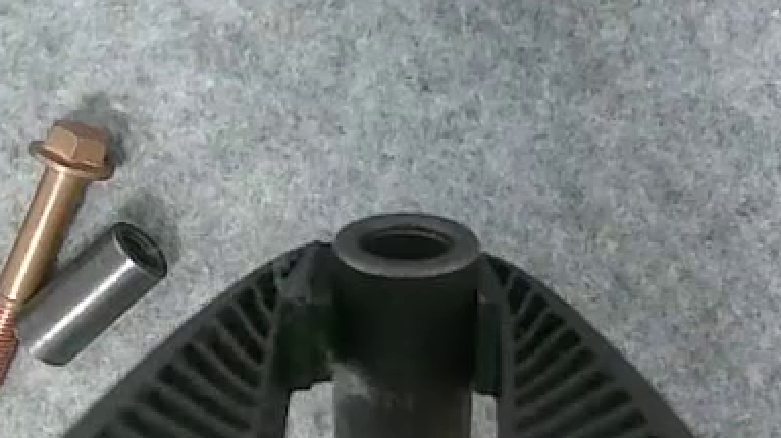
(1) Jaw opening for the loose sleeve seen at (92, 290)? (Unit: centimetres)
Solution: 1.7 centimetres
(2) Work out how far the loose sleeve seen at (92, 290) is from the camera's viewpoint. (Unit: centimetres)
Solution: 21.7 centimetres
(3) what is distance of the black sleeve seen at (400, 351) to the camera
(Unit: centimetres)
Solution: 12.1 centimetres
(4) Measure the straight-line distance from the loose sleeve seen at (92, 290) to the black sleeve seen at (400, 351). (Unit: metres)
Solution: 0.122 metres
